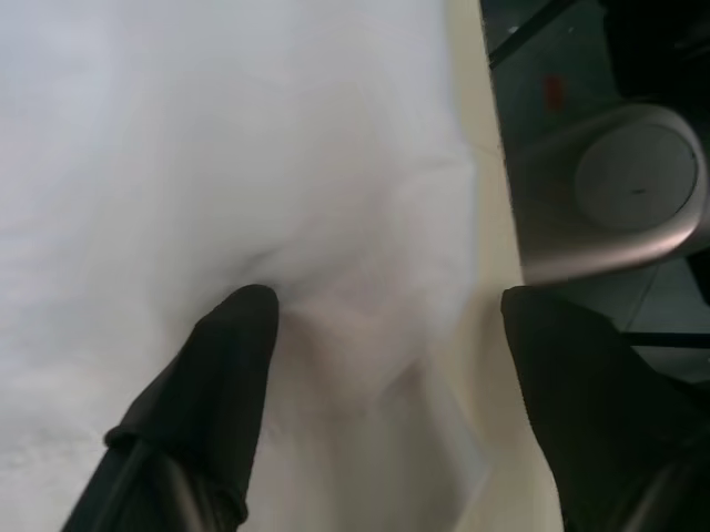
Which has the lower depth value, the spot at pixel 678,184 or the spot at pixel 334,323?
spot at pixel 334,323

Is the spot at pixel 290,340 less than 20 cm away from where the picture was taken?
yes

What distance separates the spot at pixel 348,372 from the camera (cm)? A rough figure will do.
10

